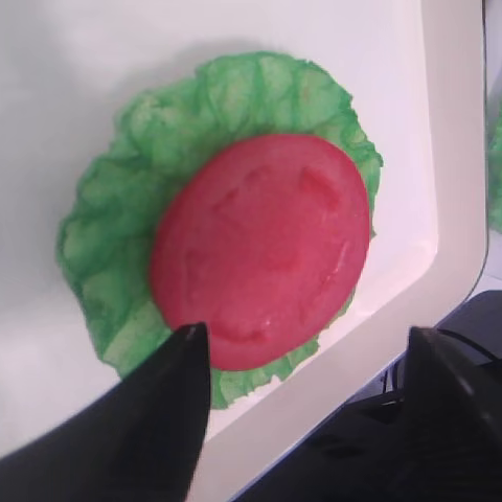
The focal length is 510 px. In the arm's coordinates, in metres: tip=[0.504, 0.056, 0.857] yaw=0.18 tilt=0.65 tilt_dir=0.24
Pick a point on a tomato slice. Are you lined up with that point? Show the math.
Tomato slice: pixel (263, 249)
Going straight down, the gripper lands at: (215, 279)
Offset right in the picture ≈ 0.017 m
Offset up in the picture ≈ 0.006 m
Picture right, in the arm's axes = (cos(yaw), sin(yaw)) = (cos(0.18), sin(0.18)) = (0.984, 0.179)
Picture up, in the arm's axes = (-sin(yaw), cos(yaw)) = (-0.179, 0.984)
Move = offset right × picture right + offset up × picture up = 0.017 × (0.984, 0.179) + 0.006 × (-0.179, 0.984) = (0.016, 0.009) m
New position = tip + move = (0.504, 0.056) + (0.016, 0.009) = (0.520, 0.065) m
Length of the move = √(0.016² + 0.009²) = 0.018 m
Lined up (within 0.02 m)? 0.018 < 0.02, so yes
